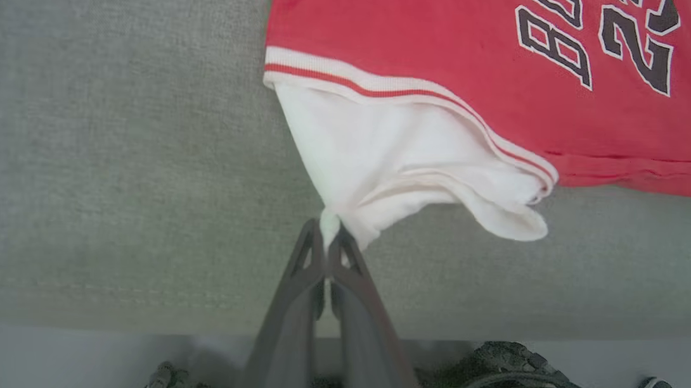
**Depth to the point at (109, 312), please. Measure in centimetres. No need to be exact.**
14 centimetres

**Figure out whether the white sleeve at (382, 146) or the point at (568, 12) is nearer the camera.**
the white sleeve at (382, 146)

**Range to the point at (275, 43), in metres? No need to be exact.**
0.13 metres

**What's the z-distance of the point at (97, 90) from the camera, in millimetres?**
121 millimetres

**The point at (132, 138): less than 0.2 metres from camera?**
yes

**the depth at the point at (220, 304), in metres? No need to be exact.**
0.15 metres

